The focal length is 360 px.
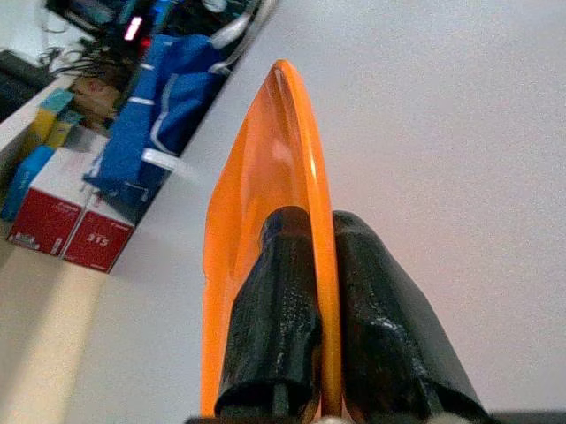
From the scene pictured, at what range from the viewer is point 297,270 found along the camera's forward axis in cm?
6.5

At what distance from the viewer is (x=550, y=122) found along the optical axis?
114 mm

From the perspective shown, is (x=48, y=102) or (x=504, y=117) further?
(x=48, y=102)

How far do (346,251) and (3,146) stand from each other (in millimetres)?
813

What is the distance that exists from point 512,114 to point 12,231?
0.83m

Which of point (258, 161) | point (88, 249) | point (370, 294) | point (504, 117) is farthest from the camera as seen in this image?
point (88, 249)

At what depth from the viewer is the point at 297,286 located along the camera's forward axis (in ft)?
0.20

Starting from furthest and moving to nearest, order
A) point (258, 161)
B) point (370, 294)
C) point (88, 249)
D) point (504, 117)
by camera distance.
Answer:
point (88, 249) > point (258, 161) > point (504, 117) > point (370, 294)

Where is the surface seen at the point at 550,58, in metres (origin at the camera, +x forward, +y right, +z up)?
(0.125, 0.093, 0.052)

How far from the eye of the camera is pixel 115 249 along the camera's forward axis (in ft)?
2.41

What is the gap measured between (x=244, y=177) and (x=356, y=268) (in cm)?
13.3

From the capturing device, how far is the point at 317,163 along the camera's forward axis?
74 millimetres

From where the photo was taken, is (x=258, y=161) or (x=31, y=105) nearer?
(x=258, y=161)

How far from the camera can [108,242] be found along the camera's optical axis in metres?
0.73

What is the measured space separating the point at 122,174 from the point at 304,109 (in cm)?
59.6

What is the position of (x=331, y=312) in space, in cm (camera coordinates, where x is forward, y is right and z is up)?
(6.2, 0.8, -1.8)

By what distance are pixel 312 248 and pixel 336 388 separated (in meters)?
0.03

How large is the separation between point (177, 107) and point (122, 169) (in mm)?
140

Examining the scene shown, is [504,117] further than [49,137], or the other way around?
[49,137]

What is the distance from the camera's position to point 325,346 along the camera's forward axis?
61mm

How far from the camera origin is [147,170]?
2.017 feet

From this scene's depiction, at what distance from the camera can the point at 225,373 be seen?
5.7cm

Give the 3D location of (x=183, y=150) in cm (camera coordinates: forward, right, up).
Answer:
(62.2, -17.4, 9.8)
